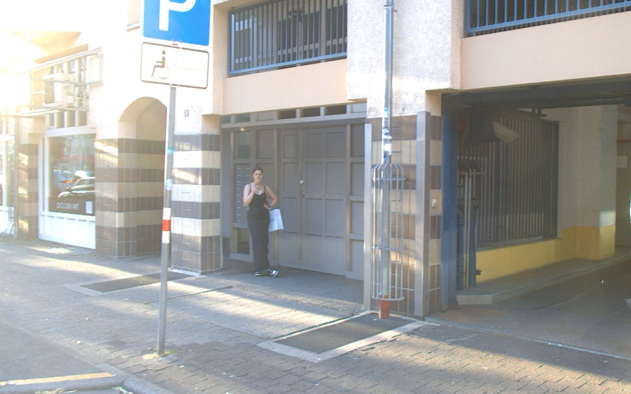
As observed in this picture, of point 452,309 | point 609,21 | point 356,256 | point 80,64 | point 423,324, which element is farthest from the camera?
point 80,64

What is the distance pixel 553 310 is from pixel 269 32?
16.4 ft

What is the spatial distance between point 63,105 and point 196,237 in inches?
168

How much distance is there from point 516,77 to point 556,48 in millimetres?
464

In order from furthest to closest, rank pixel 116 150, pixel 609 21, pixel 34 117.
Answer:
pixel 34 117 > pixel 116 150 > pixel 609 21

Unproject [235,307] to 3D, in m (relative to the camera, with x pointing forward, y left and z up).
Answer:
(7.19, 0.93, -1.22)

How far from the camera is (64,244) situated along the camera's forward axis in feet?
42.9

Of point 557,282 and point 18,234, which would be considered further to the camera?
point 18,234

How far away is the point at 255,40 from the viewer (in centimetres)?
1036

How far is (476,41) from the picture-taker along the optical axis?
7.50 metres

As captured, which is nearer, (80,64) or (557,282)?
(557,282)

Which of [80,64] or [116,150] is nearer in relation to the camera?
[116,150]

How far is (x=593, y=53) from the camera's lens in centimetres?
532

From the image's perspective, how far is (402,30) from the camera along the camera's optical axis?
21.5 feet

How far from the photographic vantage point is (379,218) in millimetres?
6697

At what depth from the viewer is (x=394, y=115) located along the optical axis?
652 cm

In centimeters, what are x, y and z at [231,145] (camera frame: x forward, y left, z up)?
(1101, 149, 87)

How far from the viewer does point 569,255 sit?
972cm

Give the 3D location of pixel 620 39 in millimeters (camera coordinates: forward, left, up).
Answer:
(5158, -2610, 1287)

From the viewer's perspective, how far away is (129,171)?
1105 cm

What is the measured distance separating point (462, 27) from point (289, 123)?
419 cm

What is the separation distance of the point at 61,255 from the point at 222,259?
3.80 metres

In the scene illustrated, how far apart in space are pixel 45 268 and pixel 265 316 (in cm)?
508
